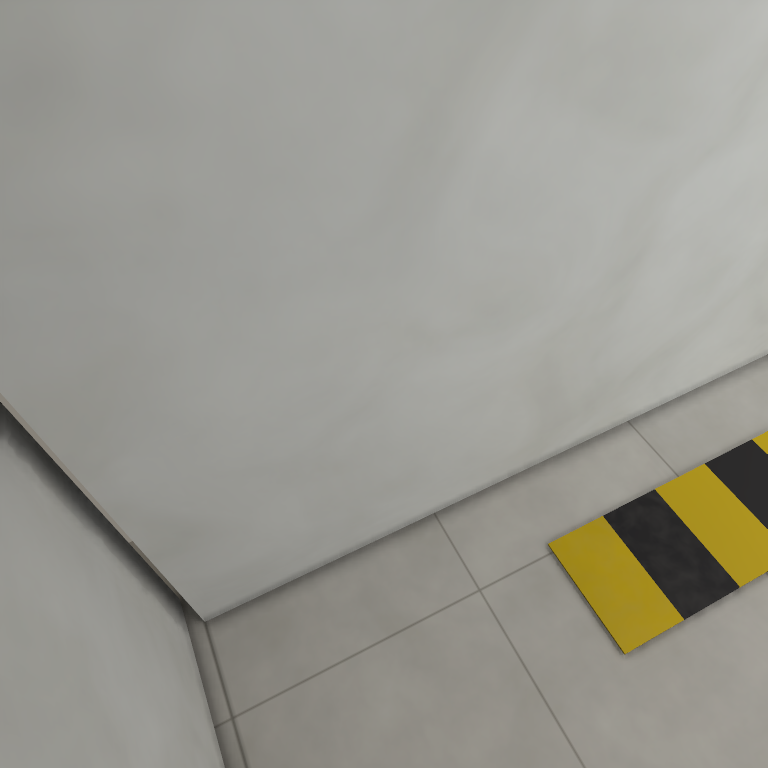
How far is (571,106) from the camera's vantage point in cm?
82.0

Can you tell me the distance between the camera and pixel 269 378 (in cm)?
93.4

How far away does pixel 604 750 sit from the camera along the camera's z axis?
3.983ft

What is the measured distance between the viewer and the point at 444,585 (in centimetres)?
143.7

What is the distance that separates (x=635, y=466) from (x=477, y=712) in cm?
73.4

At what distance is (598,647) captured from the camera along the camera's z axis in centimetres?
133.3

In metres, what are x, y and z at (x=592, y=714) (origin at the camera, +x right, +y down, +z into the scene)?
(0.425, 0.673, 1.254)

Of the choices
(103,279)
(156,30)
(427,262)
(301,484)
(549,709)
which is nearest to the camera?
(156,30)

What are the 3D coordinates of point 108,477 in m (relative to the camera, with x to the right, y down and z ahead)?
(-0.417, 0.141, 0.931)

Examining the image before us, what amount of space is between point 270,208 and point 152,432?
38.9 centimetres

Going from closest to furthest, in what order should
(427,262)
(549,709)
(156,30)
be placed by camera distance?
1. (156,30)
2. (427,262)
3. (549,709)

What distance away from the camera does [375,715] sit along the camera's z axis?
1276 millimetres

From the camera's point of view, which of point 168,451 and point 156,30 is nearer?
point 156,30

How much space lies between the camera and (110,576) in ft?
3.317

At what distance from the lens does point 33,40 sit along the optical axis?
20.27 inches

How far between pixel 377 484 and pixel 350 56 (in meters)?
0.876

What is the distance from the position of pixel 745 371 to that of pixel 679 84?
1.155 meters

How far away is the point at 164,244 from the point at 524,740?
1152 mm

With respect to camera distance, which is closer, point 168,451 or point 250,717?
point 168,451

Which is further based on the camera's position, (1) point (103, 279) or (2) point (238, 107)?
(1) point (103, 279)

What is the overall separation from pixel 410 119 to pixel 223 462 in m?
0.615

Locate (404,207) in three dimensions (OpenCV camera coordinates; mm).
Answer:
(27, -234, 816)

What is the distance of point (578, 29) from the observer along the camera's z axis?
0.741 metres
